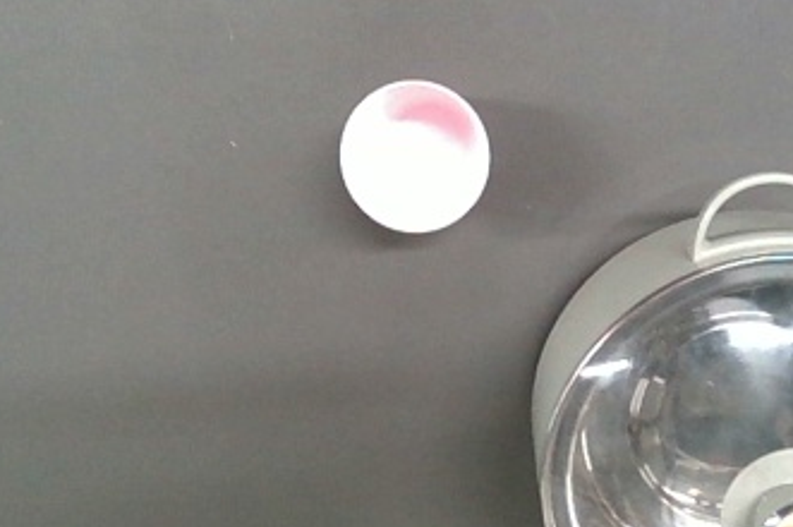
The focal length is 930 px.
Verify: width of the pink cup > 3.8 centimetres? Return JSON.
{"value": true}
